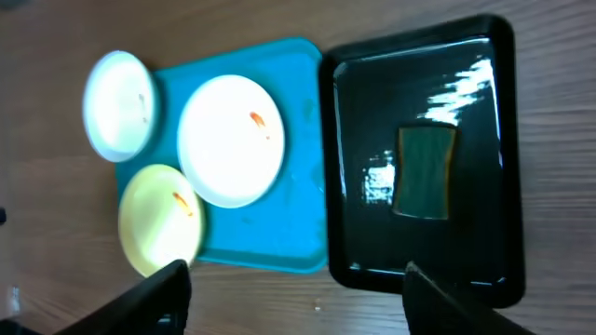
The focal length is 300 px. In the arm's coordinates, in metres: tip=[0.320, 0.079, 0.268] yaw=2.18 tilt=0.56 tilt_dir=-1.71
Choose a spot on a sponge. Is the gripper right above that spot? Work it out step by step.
Sponge: at (426, 172)
Where the gripper would land: (397, 185)
Gap right in the picture: about 0.029 m
Gap up in the picture: about 0.017 m
Picture right, in the arm's axes = (cos(yaw), sin(yaw)) = (cos(2.18), sin(2.18)) = (-0.572, 0.820)
Picture up, in the arm's axes = (-sin(yaw), cos(yaw)) = (-0.820, -0.572)
Move = gap right * picture right + gap up * picture up = 0.029 * (-0.572, 0.820) + 0.017 * (-0.820, -0.572) = (-0.031, 0.014) m
New position = tip + move = (0.320, 0.079) + (-0.031, 0.014) = (0.289, 0.093) m
Distance to move = sqrt((-0.031)^2 + 0.014^2) = 0.034 m
Lined up (within 0.02 m)? 0.034 >= 0.02, so no
